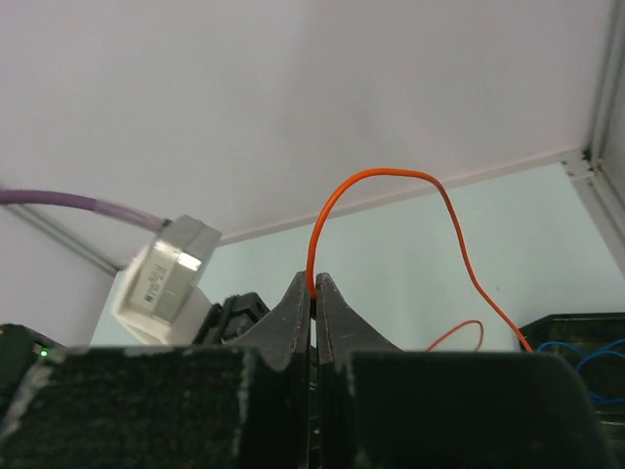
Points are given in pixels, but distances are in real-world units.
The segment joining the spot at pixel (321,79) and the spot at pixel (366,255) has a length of 13.3 inches.
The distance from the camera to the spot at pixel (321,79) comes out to 24.7 inches.
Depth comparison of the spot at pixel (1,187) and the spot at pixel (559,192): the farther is the spot at pixel (1,187).
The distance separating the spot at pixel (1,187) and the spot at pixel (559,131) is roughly 45.6 inches.
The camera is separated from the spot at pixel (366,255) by 30.1 inches.
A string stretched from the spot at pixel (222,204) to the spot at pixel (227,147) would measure 6.7 inches.
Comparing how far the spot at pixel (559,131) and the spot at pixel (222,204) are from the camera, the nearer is the spot at pixel (559,131).
